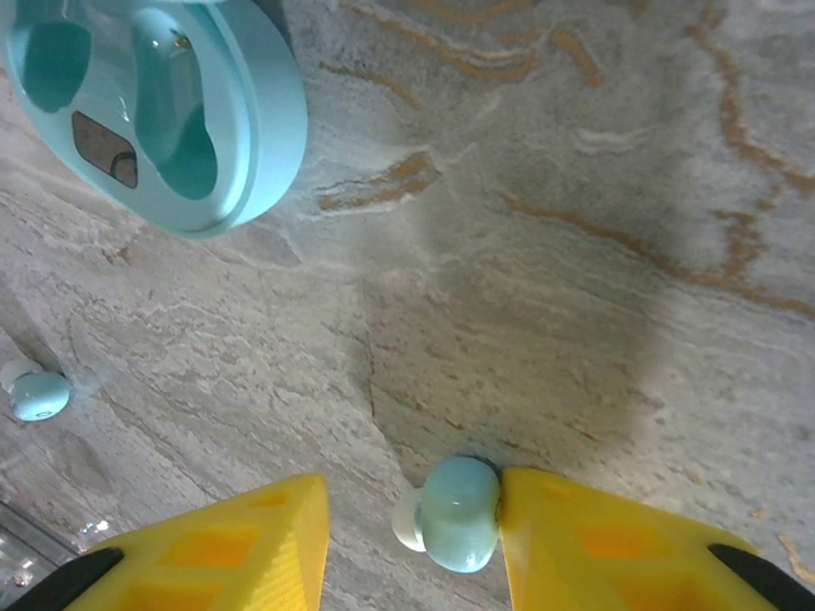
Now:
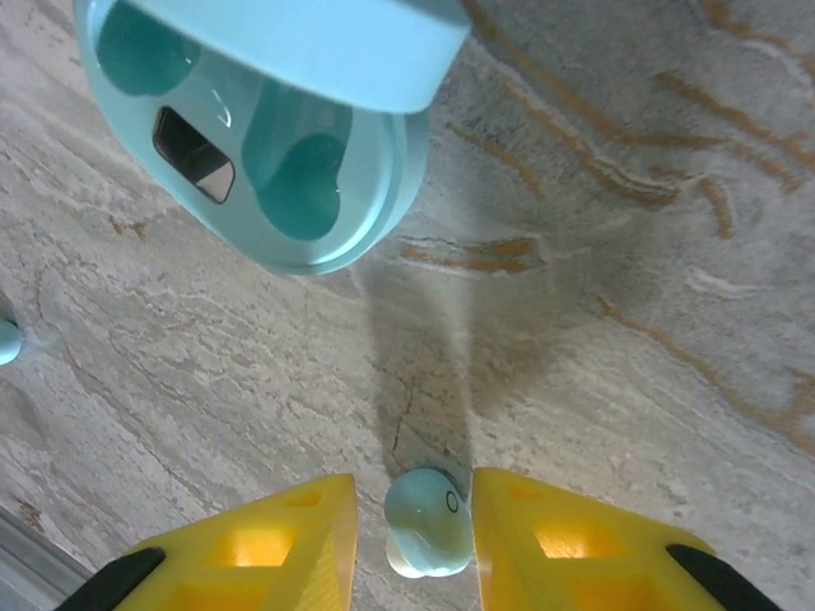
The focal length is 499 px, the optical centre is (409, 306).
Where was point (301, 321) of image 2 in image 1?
[262, 303]
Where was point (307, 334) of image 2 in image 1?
[270, 314]
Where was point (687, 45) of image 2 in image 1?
out of view
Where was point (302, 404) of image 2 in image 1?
[286, 389]
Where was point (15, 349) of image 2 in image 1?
[64, 396]
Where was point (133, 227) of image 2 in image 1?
[119, 254]
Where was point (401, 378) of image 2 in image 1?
[357, 337]
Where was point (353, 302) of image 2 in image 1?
[297, 270]
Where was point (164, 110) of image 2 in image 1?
[75, 115]
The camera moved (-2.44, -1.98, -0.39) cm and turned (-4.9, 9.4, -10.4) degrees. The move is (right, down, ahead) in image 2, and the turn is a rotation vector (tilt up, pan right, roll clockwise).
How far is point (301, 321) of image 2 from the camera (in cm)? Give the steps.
Match in image 1: (262, 303)
Lens distortion: small
Corrected for the turn = (262, 303) rotated by (4.9, -9.4, 10.4) degrees = (174, 222)
Parallax in x = 174 − 301 = -127 px
Pixels from centre = 174 − 409 = -235 px
Depth = (focal length × move right − pixels from centre × move ahead) / parallax = (499 × (-2.44) − (-235) × (-0.39)) / (-127) = (-1217.56 − 91.65) / (-127) = -1309.21 / (-127) = 10.3 cm
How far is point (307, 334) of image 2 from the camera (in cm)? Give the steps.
Match in image 1: (270, 314)
Lens distortion: small
Corrected for the turn = (270, 314) rotated by (4.9, -9.4, 10.4) degrees = (181, 236)
Parallax in x = 181 − 307 = -126 px
Pixels from centre = 181 − 409 = -228 px
Depth = (focal length × move right − pixels from centre × move ahead) / parallax = (499 × (-2.44) − (-228) × (-0.39)) / (-126) = (-1217.56 − 88.92) / (-126) = -1306.48 / (-126) = 10.4 cm
